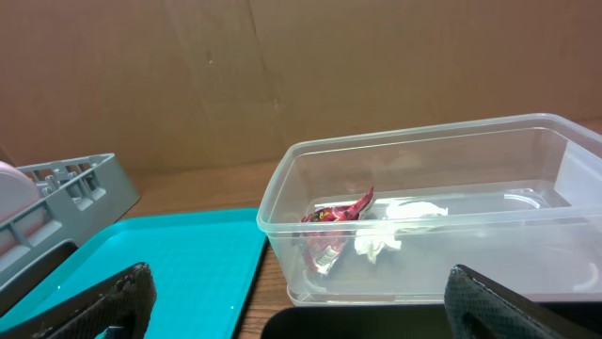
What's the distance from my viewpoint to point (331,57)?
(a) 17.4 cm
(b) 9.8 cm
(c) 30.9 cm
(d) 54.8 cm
d
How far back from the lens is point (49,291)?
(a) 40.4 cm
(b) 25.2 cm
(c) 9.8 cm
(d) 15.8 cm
a
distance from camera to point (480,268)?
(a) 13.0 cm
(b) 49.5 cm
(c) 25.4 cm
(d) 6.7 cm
c
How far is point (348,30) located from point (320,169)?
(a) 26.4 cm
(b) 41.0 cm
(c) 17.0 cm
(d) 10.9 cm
a
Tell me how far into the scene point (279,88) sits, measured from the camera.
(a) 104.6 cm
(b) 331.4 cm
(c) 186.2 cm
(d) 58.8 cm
d
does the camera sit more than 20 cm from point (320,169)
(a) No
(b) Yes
b
